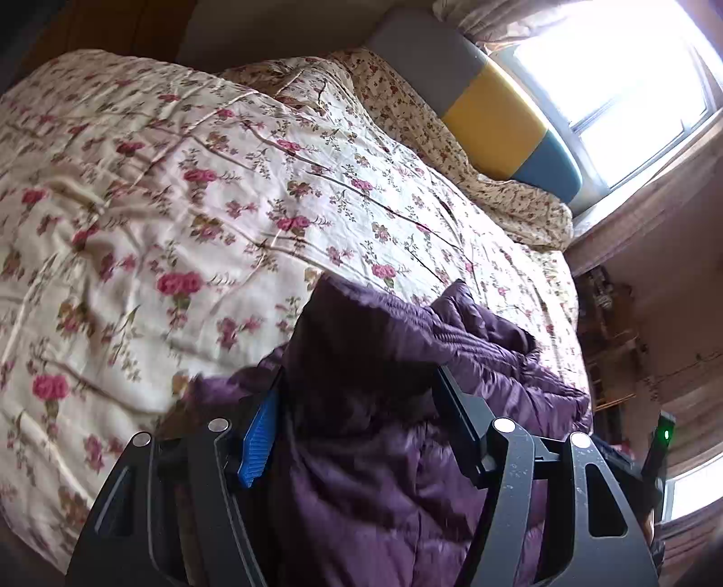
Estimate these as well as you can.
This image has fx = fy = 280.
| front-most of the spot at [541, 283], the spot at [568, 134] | the spot at [541, 283] |
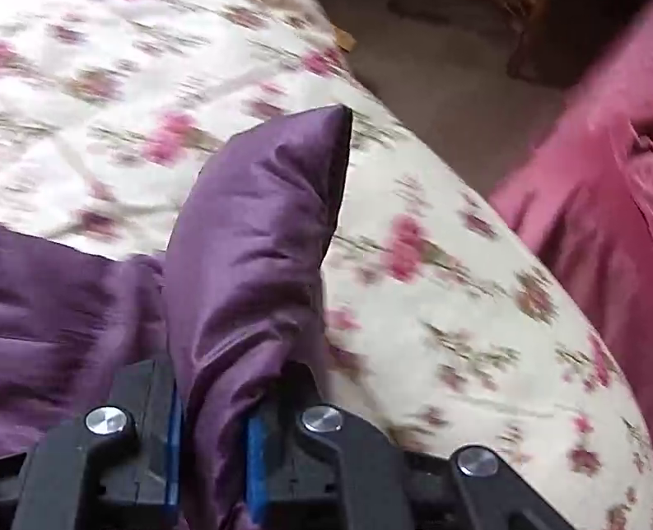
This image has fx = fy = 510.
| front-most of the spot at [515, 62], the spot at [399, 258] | the spot at [399, 258] |
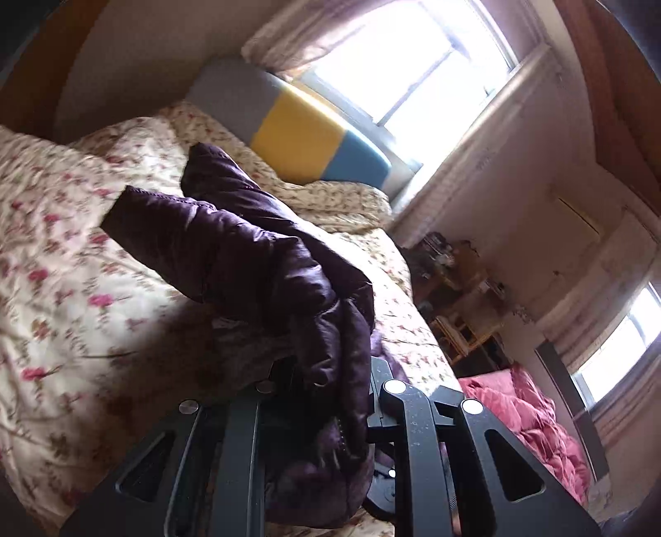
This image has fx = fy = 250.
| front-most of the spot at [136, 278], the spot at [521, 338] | the spot at [136, 278] |
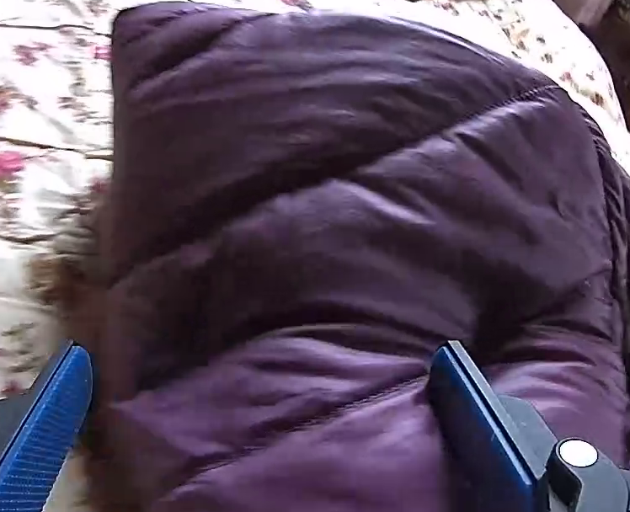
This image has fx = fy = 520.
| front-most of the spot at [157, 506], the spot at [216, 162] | the spot at [157, 506] |
